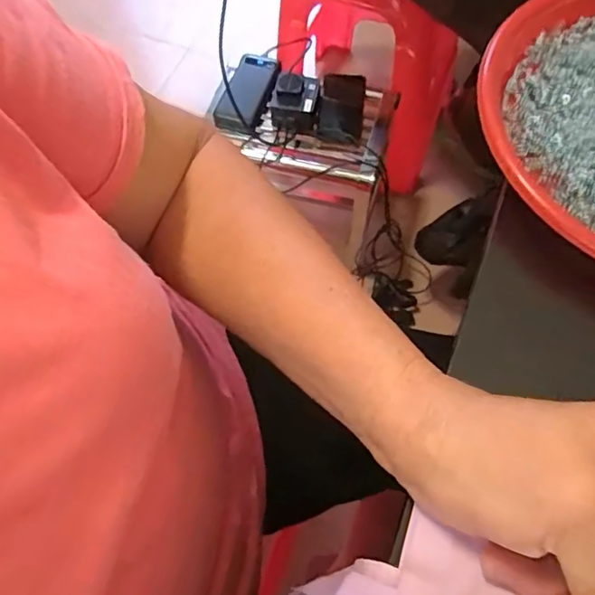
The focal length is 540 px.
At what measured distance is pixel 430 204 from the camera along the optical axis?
3.918 feet

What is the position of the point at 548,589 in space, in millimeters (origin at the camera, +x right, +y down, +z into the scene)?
(98, 114, 210)

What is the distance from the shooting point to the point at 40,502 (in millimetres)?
192

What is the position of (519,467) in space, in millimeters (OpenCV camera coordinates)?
(74, 56, 178)

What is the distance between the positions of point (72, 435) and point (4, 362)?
1.52 inches

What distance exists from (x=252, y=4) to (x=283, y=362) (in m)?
1.91

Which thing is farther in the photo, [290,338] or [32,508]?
[290,338]

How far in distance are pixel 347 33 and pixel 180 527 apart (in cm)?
144.2

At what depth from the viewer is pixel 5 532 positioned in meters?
0.18

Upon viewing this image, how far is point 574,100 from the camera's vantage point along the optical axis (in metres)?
0.32

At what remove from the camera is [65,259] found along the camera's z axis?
0.678 feet

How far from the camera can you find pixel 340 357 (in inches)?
9.27

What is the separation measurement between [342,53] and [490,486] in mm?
1505

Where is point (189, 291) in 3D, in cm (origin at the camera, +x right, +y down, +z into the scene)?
(-6.2, -0.3, 30.9)

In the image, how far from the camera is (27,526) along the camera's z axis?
18.8 cm

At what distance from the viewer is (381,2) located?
881 mm

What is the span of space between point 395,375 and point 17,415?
142 millimetres

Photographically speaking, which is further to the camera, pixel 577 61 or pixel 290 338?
pixel 577 61

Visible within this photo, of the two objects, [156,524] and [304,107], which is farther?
[304,107]

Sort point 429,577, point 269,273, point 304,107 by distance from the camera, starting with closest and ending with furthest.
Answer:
point 429,577
point 269,273
point 304,107

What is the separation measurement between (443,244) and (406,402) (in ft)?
2.40

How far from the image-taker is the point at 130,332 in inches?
8.67

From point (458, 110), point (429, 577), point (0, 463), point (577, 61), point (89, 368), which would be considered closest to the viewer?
point (0, 463)
